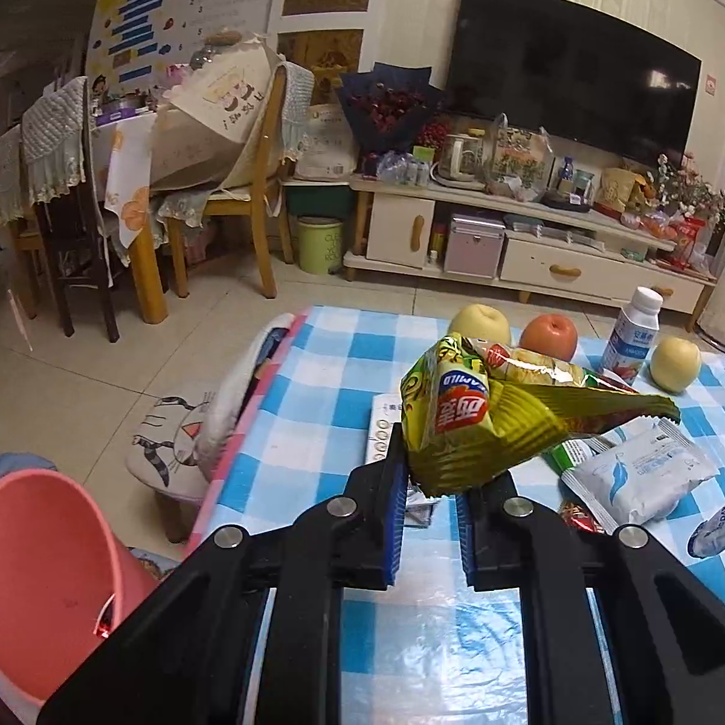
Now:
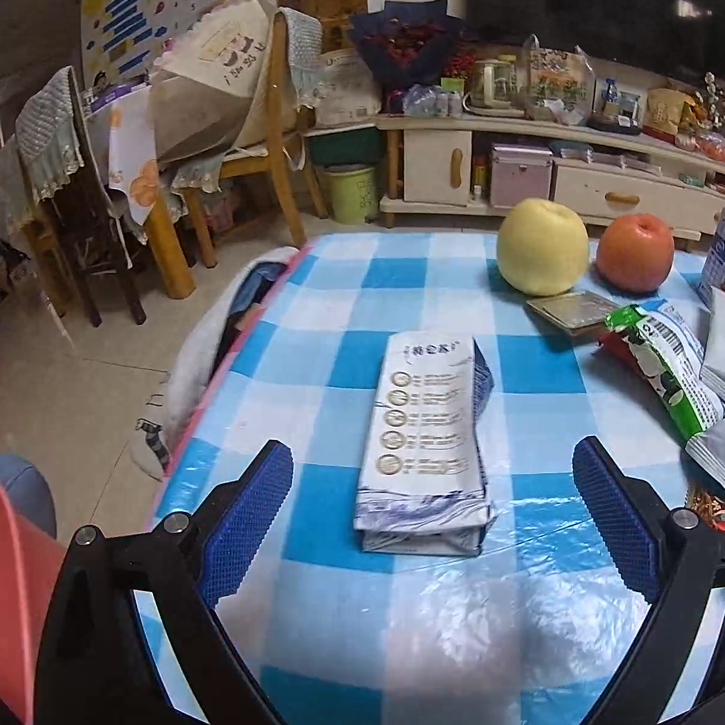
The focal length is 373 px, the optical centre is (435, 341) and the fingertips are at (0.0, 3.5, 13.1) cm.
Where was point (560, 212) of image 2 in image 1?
[492, 316]
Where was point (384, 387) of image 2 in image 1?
[373, 429]
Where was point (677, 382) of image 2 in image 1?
[559, 435]
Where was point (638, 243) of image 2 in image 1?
[547, 338]
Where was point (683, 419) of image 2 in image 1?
[560, 459]
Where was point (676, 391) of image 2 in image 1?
[557, 441]
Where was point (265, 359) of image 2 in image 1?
[285, 403]
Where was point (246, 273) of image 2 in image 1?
[265, 336]
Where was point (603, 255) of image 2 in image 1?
[522, 343]
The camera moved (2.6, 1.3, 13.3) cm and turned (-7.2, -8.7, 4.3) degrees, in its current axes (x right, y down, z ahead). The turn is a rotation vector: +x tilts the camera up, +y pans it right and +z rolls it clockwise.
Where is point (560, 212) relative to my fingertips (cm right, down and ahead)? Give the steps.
In image 1: (492, 316)
Lens distortion: too large to triangulate
Depth ≈ 26.8 cm
Right of the camera ≈ 9.8 cm
Down from the camera ≈ -10.1 cm
From the fingertips = (right, down, depth) - fingertips = (9.8, -10.1, 26.8) - (0.0, 3.5, 13.1) = (9.8, -13.6, 13.7) cm
Between the fingers? no
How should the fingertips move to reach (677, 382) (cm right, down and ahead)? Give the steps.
In image 1: (559, 435)
Lens distortion: too large to triangulate
Depth ≈ 18.6 cm
Right of the camera ≈ 14.3 cm
Down from the camera ≈ 2.4 cm
From the fingertips = (right, down, depth) - fingertips = (14.3, 2.4, 18.6) - (0.0, 3.5, 13.1) = (14.3, -1.1, 5.5) cm
Between the fingers? no
